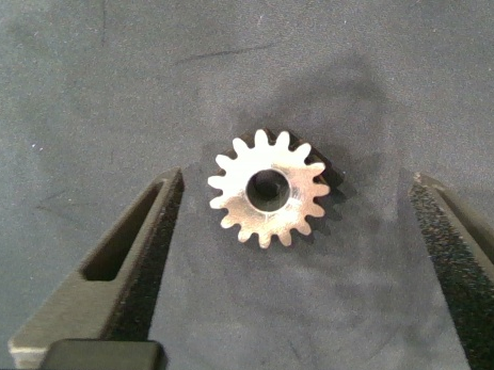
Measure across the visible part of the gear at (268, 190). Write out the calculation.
Real size ≈ 3.6 cm
Edges: (263, 130), (273, 234)
Size in pixels = sqrt((273 - 263)^2 + (234 - 130)^2) = 104 px
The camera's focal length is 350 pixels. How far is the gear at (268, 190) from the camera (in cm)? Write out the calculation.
Depth = focal length * real size / size in pixels = 350 * 3.6 / 104 = 12.1 cm
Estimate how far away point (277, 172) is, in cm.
12.8
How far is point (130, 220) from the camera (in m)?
0.097
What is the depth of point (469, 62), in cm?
13.2
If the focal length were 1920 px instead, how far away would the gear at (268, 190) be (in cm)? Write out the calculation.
Depth = focal length * real size / size in pixels = 1920 * 3.6 / 104 = 66.5 cm
